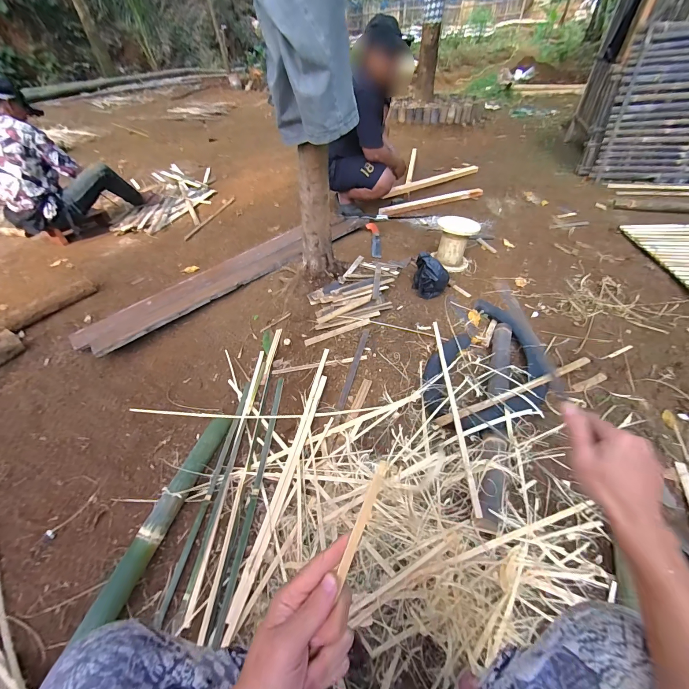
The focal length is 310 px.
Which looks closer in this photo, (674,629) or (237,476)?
(674,629)

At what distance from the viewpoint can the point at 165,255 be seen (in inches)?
71.99

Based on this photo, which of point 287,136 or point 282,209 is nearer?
point 287,136

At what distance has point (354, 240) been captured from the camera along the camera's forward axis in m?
1.720

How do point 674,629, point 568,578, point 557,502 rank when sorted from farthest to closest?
point 557,502 → point 568,578 → point 674,629

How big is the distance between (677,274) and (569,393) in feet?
3.587

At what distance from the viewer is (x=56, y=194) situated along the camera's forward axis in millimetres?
1854

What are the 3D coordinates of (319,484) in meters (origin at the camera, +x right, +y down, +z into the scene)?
(-0.067, 0.372, 0.830)

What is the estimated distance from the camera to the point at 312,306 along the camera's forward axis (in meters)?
1.222

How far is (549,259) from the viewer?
1.657 m

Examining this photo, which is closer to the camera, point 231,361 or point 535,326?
point 231,361

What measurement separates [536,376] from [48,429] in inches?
64.20

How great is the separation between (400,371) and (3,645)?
1098mm

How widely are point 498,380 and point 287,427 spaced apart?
0.689 metres

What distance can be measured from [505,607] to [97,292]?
195.8 centimetres

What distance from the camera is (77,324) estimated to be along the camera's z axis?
4.732 ft

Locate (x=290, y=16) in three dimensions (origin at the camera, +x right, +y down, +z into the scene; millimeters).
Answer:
(-115, -700, 668)

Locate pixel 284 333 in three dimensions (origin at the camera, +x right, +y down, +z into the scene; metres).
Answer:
(-0.229, -0.041, 1.191)

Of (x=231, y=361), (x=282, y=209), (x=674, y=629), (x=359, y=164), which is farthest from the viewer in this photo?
(x=282, y=209)

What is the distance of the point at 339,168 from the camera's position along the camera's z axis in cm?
181.6

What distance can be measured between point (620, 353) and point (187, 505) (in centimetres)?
149.9

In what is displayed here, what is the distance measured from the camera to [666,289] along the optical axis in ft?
4.608

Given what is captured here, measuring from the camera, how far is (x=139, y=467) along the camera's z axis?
919 mm
